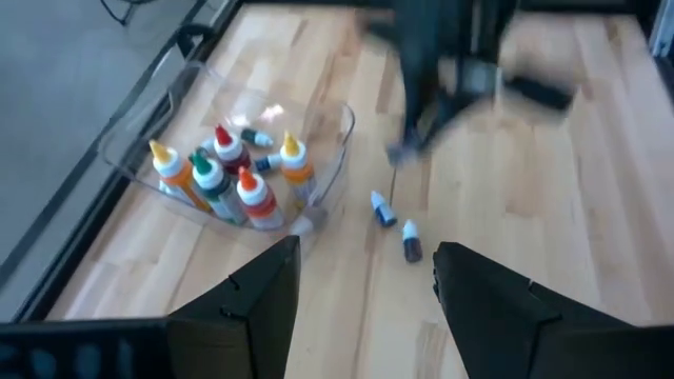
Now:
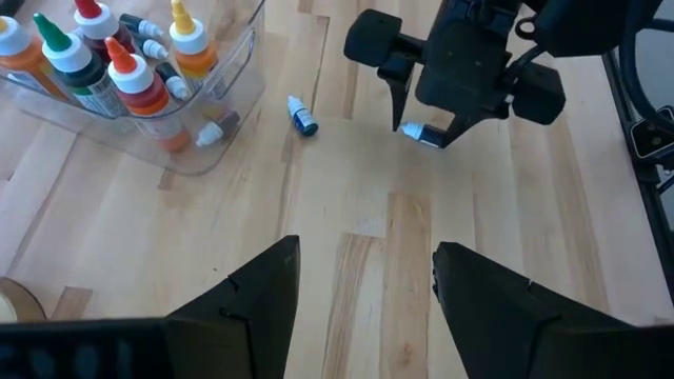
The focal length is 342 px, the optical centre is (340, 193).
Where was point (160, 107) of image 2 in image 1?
[270, 212]
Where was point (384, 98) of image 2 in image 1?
[458, 189]
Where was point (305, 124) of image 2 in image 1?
[387, 218]
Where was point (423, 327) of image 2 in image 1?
out of view
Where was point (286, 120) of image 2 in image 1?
[368, 212]
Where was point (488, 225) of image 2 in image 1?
hidden
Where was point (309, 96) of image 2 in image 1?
[388, 190]
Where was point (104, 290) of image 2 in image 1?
hidden
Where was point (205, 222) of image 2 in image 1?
[301, 306]
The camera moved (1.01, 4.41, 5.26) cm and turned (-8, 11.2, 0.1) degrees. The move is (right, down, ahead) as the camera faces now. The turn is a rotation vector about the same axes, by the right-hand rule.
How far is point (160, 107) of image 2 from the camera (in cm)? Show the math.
In image 1: (270, 212)
Lens distortion: small
Without the rotation = (270, 212) rotated by (8, -11.2, -0.1) degrees = (196, 164)
Parallax in y = 164 − 107 = 57 px
Pixels from centre = 164 − 193 = -29 px
Depth = (focal length × move down − pixels from centre × move ahead) ÷ parallax = (342 × 4.41 − (-29) × 5.26) ÷ 57 = (1508.22 − (-152.54)) ÷ 57 = 1660.76 ÷ 57 = 29.1 cm
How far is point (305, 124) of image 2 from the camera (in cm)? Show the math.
In image 1: (387, 218)
Lens distortion: small
Without the rotation = (387, 218) rotated by (8, -11.2, -0.1) degrees = (320, 170)
Parallax in y = 170 − 124 = 46 px
Pixels from centre = 170 − 193 = -23 px
Depth = (focal length × move down − pixels from centre × move ahead) ÷ parallax = (342 × 4.41 − (-23) × 5.26) ÷ 46 = (1508.22 − (-120.98)) ÷ 46 = 1629.2 ÷ 46 = 35.4 cm
